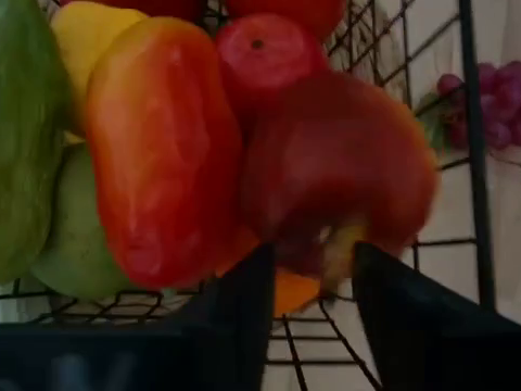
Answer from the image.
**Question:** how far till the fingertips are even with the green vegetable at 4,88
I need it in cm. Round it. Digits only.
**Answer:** 4

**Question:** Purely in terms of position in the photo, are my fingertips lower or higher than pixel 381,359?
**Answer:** Higher

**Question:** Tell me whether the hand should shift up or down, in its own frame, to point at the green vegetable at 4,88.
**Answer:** up

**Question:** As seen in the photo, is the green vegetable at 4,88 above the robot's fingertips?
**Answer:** Yes

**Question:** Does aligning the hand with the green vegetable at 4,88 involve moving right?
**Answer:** No

